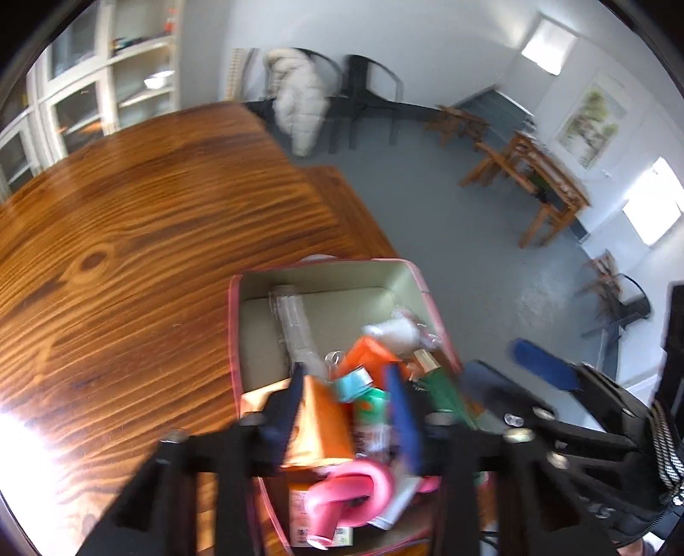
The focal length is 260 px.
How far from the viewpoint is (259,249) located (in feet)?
0.957

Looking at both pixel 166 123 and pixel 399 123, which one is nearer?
pixel 166 123

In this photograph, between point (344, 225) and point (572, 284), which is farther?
point (572, 284)

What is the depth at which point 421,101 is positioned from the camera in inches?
92.70

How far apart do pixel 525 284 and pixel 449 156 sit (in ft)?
5.261

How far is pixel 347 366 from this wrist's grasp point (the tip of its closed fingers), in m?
0.069

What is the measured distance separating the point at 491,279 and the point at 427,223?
567 mm

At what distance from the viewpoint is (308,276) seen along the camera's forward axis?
0.805ft

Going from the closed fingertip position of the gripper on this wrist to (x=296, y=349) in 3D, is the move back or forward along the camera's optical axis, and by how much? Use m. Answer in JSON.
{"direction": "forward", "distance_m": 0.071}

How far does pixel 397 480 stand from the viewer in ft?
0.537

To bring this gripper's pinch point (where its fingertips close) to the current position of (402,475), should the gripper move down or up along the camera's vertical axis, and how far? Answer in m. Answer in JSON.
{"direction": "down", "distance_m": 0.099}

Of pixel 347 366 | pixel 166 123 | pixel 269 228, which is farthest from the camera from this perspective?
pixel 166 123

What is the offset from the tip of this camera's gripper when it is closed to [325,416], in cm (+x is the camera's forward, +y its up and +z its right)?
(2.0, -3.6, -1.3)

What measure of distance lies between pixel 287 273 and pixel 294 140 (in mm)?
1660

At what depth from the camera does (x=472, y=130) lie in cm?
263.5

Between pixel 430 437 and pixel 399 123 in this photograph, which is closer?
pixel 430 437

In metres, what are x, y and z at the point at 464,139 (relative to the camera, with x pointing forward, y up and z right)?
(2.895, 2.246, 1.642)

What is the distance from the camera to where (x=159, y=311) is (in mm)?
223

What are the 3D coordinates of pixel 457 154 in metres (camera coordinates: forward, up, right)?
(2.466, 1.664, 1.263)

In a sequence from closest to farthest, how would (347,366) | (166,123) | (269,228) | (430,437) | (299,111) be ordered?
(430,437), (347,366), (269,228), (166,123), (299,111)

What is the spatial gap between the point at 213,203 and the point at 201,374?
0.228 meters

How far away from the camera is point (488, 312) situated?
4.604 feet

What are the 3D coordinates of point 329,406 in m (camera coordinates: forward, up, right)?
(0.163, -0.069, -0.011)

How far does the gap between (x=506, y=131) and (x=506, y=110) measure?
1.392 feet

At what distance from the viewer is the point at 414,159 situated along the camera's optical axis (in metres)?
2.053

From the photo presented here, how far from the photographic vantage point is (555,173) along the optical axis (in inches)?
71.46

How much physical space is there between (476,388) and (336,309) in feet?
0.609
